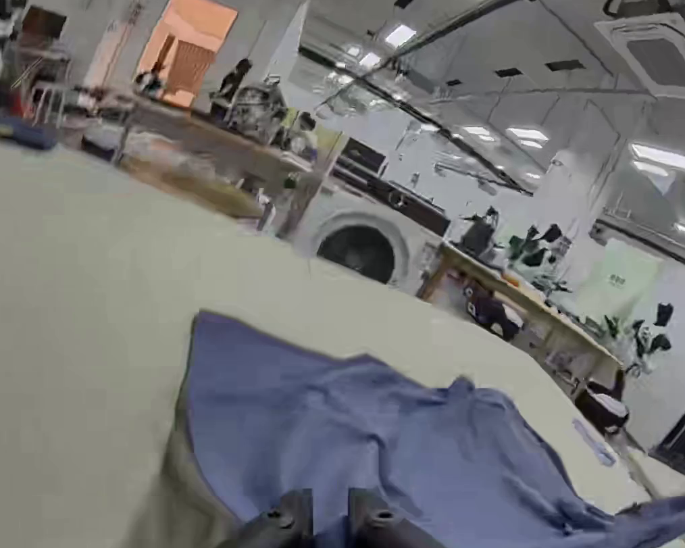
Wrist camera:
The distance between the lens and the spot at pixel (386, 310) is 94.4 centimetres.
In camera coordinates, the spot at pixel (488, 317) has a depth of 439.7 centimetres.
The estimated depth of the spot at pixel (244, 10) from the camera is 511.3 centimetres.
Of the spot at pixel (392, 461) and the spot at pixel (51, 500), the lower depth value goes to the spot at pixel (51, 500).
